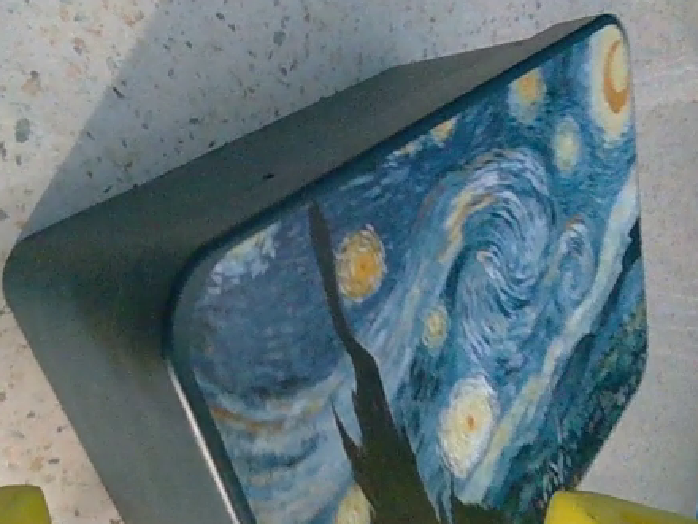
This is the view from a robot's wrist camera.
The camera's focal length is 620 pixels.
What's the depth of the tin at [414, 342] in this frame? Roughly is fine.
Answer: approximately 12 cm
Give me the range from the camera to the point at [110, 138]. Roughly is fine.
Answer: approximately 15 cm
Camera distance of the point at [595, 512]? Roughly is fine.
Answer: approximately 8 cm
Depth of the point at [69, 256] from the viewer? Roughly is fine.
Answer: approximately 11 cm
Relative to the camera, is the point at [183, 59] nearer than the point at [663, 99]? (Y/N)
Answer: Y
is the point at [283, 197] closer than 6.8 cm to the camera
(Y/N)
Answer: N
Find the depth of the point at [299, 402]. Roughly is fine.
Answer: approximately 10 cm
The tin at [414, 342] is how far from the point at [69, 256]? Roughly is fine.
Answer: approximately 7 cm
